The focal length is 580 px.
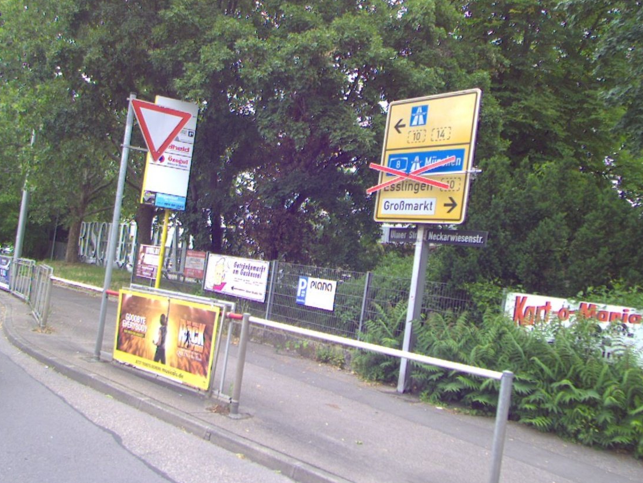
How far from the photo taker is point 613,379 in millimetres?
6381

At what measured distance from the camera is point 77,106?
16.7 meters

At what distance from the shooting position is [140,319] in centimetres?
672

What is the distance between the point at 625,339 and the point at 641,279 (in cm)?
114

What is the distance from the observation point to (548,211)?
27.4 ft

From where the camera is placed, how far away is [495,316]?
8002 mm

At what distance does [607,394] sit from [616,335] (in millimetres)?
703

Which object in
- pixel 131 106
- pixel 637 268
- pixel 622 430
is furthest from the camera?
pixel 637 268

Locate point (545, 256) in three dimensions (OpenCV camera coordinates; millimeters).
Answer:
(2962, 194, 7870)

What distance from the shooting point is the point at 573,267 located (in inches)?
344

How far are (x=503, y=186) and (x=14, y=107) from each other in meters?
14.8

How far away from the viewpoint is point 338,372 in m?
9.37

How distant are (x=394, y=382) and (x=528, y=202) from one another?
3.16 m

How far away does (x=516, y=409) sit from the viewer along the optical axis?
7188 millimetres

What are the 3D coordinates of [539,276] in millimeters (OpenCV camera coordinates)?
(2972, 467, 8096)

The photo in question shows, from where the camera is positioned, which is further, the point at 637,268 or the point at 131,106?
the point at 637,268

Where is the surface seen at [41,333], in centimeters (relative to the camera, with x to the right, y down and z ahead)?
(-457, 144, 907)

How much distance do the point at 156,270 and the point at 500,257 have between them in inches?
376

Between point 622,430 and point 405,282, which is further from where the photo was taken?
point 405,282

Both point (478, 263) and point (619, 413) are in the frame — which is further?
point (478, 263)

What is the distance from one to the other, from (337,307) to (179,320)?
176 inches

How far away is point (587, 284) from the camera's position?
25.7ft

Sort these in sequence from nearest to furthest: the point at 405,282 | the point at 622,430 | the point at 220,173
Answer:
the point at 622,430 → the point at 405,282 → the point at 220,173
